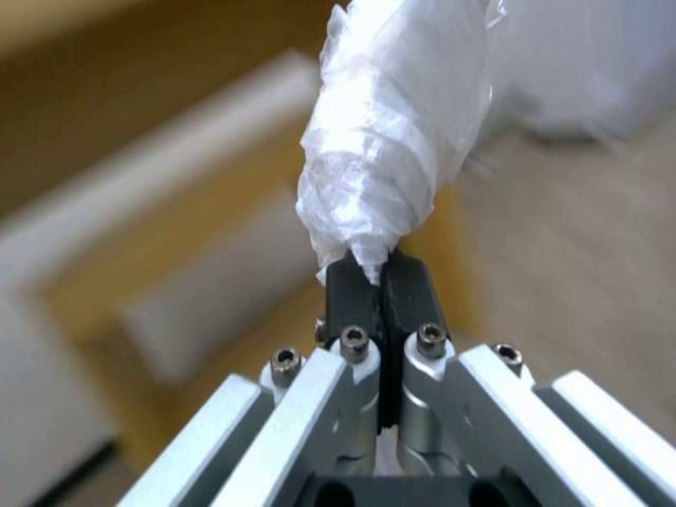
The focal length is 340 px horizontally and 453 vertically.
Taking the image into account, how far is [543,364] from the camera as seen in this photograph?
0.556 meters
